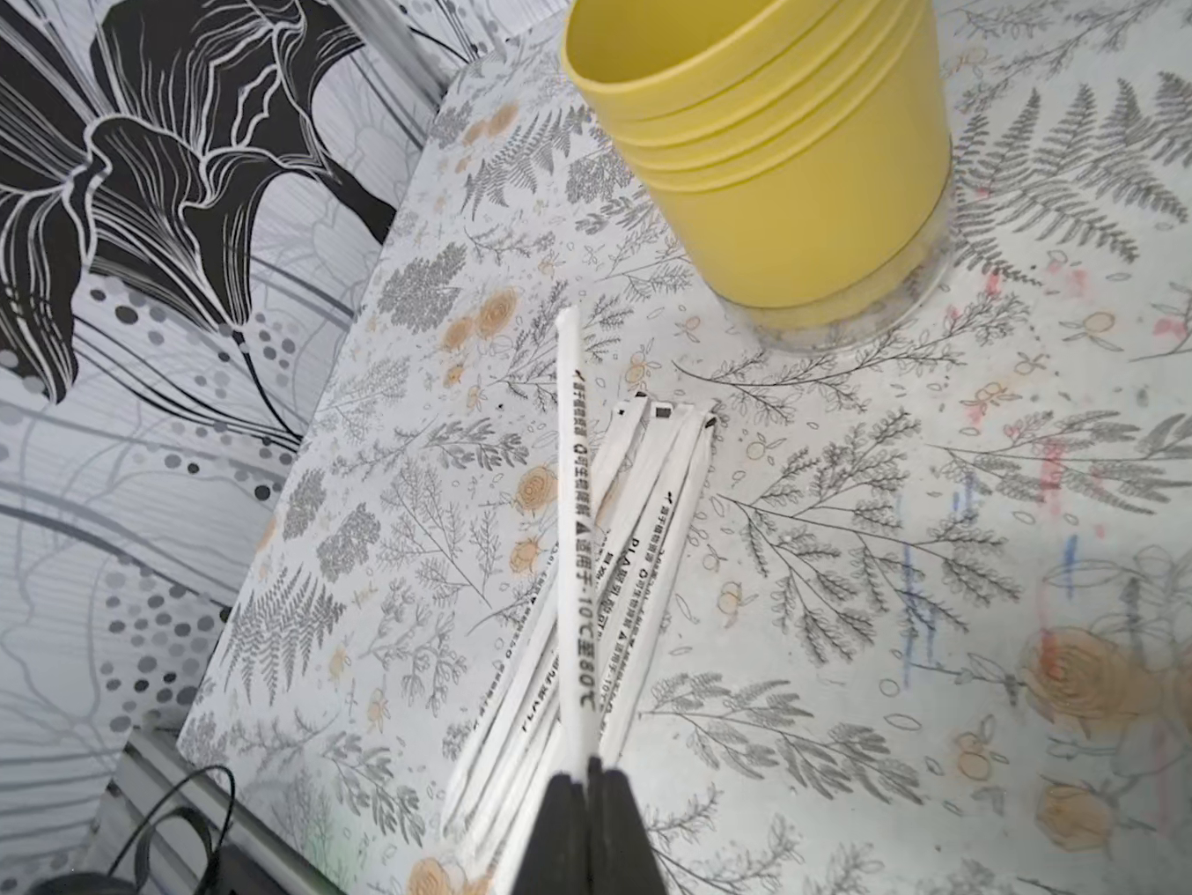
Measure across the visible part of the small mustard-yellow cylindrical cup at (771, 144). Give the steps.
True size ≈ 12.3 cm
Edges: (614, 144), (949, 144)
Size in pixels = 949 - 614 = 335 px
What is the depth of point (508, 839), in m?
0.28
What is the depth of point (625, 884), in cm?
6.9
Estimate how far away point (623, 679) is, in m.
0.27
